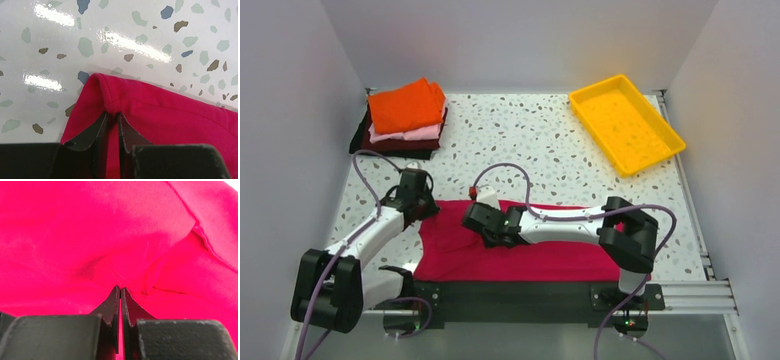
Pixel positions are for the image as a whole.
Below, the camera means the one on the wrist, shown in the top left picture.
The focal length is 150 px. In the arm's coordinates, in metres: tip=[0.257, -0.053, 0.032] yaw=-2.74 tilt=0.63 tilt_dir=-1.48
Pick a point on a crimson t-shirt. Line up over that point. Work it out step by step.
Crimson t-shirt: pixel (167, 112)
Spot straight below the gripper: (113, 113)
Gap right in the picture ≈ 0.069 m
Gap up in the picture ≈ -0.007 m
Picture right, in the arm's axes = (cos(yaw), sin(yaw)) = (cos(-2.74), sin(-2.74)) = (-0.920, -0.391)
Picture up, in the arm's axes = (-sin(yaw), cos(yaw)) = (0.391, -0.920)
Move = gap right · picture right + gap up · picture up = 0.069 · (-0.920, -0.391) + (-0.007) · (0.391, -0.920) = (-0.066, -0.021) m
Goal = tip + move = (0.257, -0.053) + (-0.066, -0.021) = (0.191, -0.074) m
Distance to move = √((-0.066)² + (-0.021)²) = 0.069 m
Already lined up (within 0.02 m)? 0.069 ≥ 0.02, so no
